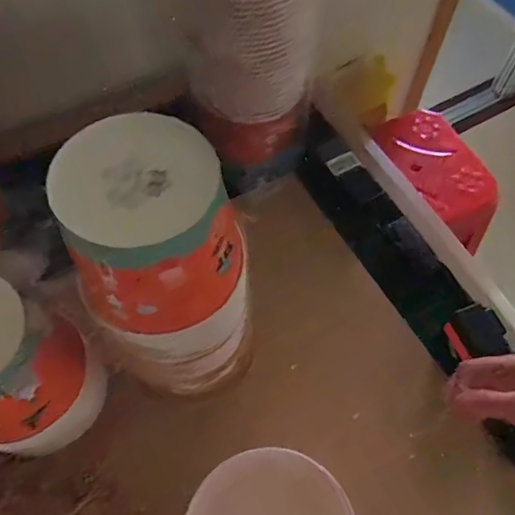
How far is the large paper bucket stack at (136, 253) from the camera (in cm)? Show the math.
Endpoints: (111, 116), (204, 391)
True span ~ 28.5 cm
Span in the image = sqrt((204 - 111)**2 + (391 - 116)**2) = 290 px
Focal length ~ 490 px
Depth = focal length * true span / span in the image = 490 * 28.5 / 290 = 48.2 cm
